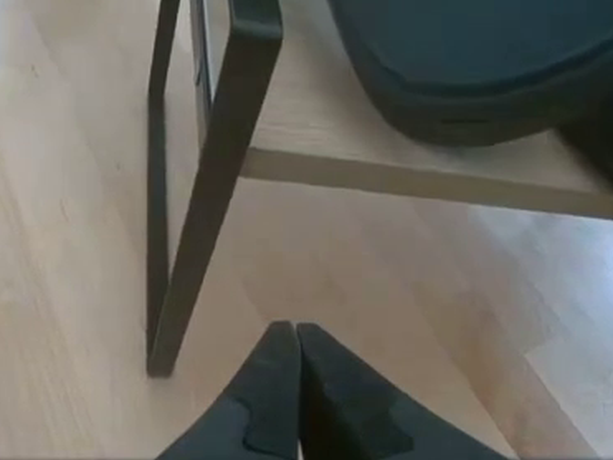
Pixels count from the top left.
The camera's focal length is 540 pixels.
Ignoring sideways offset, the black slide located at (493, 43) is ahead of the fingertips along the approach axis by 4.8 cm.
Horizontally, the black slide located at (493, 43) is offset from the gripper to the right.
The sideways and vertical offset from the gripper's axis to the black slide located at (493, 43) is 4.8 cm to the right and 5.9 cm up.
